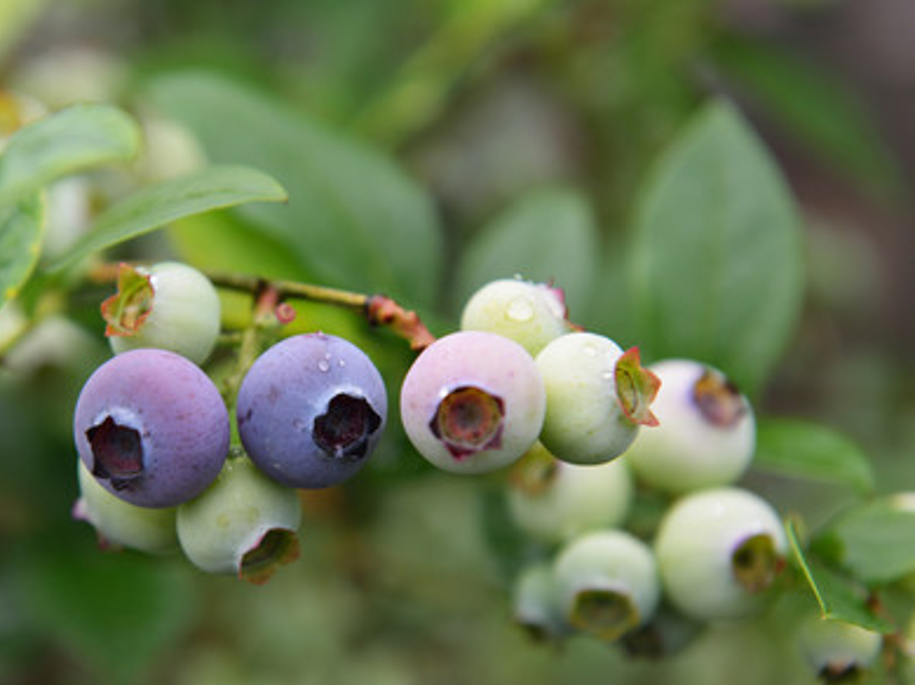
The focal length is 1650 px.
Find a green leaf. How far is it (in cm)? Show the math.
Pixel: (716, 252)
Endpoints: (712, 106), (744, 390)
Apparent size = sqrt((744 - 712)^2 + (390 - 106)^2) = 286 px
True size: about 3.6 cm
Distance from the camera = focal length * true size / apparent size = 1650 * 3.6 / 286 = 20.8 cm
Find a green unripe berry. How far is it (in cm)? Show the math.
Pixel: (592, 397)
Endpoints: (585, 331), (599, 463)
Apparent size = sqrt((599 - 585)^2 + (463 - 331)^2) = 133 px
True size: about 1.2 cm
Distance from the camera = focal length * true size / apparent size = 1650 * 1.2 / 133 = 14.9 cm
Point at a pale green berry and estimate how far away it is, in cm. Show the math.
Pixel: (695, 430)
Endpoints: (679, 493), (709, 367)
Apparent size = sqrt((709 - 679)^2 + (493 - 367)^2) = 130 px
True size: about 1.4 cm
Distance from the camera = focal length * true size / apparent size = 1650 * 1.4 / 130 = 17.8 cm
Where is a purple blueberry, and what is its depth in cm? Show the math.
Pixel: (151, 428)
Endpoints: (104, 364), (200, 491)
Apparent size = sqrt((200 - 104)^2 + (491 - 364)^2) = 159 px
True size: about 1.4 cm
Distance from the camera = focal length * true size / apparent size = 1650 * 1.4 / 159 = 14.5 cm
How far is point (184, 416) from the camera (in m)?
0.149
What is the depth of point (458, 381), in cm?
15.0
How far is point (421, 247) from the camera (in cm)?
22.5
